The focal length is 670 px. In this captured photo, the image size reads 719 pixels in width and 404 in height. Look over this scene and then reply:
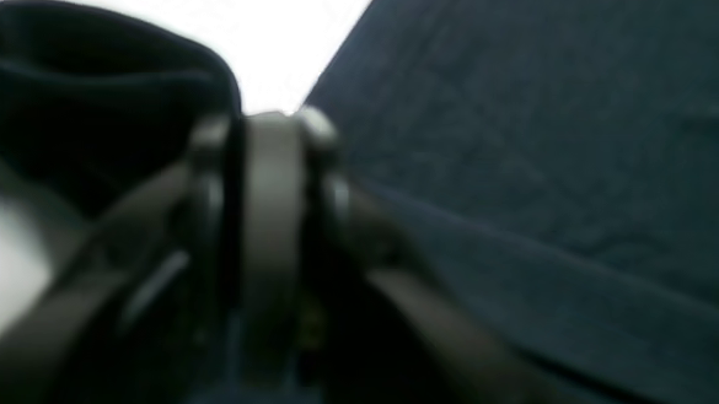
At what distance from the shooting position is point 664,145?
0.787 ft

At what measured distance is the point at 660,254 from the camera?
0.765 ft

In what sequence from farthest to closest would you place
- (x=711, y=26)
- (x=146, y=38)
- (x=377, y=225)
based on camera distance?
(x=711, y=26)
(x=146, y=38)
(x=377, y=225)

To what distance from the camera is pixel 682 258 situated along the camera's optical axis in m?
0.236

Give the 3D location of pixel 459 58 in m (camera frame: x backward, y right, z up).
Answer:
(-0.216, 0.030, 0.045)

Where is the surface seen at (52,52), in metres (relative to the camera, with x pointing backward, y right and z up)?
(-0.147, -0.072, 0.035)

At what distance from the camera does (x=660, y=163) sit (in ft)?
0.782

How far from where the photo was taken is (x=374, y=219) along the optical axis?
0.097 meters

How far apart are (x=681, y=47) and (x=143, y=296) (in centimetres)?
22.5

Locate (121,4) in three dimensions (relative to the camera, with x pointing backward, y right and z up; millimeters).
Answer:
(-177, -66, 55)

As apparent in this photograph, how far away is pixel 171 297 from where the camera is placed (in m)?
0.086

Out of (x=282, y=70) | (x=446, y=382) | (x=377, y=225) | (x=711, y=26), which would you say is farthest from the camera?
(x=711, y=26)

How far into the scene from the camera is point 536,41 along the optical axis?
0.227 metres

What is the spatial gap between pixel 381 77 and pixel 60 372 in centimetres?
15.5

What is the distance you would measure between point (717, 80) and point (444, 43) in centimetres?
10.3

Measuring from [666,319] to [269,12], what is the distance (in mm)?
158

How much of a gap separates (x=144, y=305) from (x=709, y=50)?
235 millimetres

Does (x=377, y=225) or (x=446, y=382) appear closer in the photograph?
(x=446, y=382)

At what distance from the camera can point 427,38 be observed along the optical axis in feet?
0.697

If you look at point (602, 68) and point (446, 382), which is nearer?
point (446, 382)

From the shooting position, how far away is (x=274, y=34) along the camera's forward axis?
193 mm

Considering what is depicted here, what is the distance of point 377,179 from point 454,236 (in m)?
0.029

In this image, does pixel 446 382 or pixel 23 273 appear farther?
pixel 23 273
